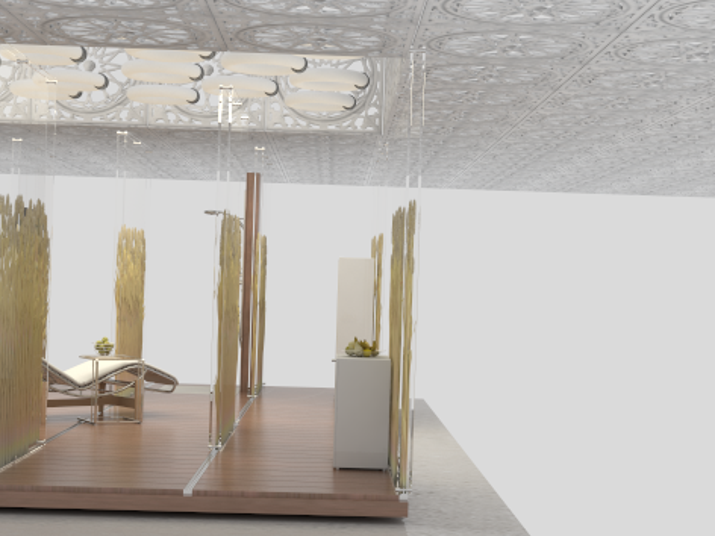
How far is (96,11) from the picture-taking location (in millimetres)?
8038

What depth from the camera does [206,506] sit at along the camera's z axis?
25.3 ft

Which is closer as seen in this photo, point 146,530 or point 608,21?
point 146,530

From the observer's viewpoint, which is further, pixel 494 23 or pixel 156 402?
pixel 156 402

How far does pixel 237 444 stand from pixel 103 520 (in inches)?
95.4

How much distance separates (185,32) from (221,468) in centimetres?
282

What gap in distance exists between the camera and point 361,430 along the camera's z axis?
8.76 m

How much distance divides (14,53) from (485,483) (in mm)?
4305

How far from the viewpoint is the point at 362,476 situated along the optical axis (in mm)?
8507

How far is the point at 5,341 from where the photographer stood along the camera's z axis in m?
8.29

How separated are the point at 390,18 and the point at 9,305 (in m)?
2.94

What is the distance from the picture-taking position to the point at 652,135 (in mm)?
13377

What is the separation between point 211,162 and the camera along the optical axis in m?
18.1

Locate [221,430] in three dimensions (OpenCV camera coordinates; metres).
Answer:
(-0.96, 1.16, 9.55)

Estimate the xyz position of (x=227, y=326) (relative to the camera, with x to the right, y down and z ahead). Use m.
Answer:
(-0.95, 0.43, 9.82)

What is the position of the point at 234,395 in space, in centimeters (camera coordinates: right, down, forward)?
(-98, 102, 1065)

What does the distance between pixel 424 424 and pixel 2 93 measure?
6.58 metres

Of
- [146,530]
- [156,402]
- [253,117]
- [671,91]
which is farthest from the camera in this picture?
[253,117]

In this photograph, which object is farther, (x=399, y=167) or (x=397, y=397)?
(x=399, y=167)

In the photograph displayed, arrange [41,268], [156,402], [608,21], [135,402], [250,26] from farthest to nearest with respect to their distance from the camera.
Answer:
[156,402] > [135,402] > [41,268] > [250,26] > [608,21]

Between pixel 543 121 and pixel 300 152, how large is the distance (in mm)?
4414

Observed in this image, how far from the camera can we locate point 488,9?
25.0 feet

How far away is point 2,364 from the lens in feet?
27.0
